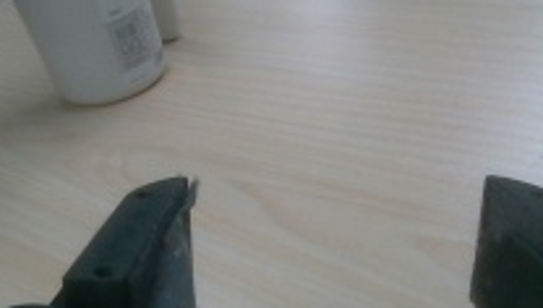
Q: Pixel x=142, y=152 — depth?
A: Roughly 288 mm.
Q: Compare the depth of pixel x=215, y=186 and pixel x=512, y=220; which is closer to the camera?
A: Pixel x=512, y=220 is closer to the camera.
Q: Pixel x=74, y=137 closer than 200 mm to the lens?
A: no
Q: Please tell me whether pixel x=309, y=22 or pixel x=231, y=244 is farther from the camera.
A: Looks like pixel x=309, y=22.
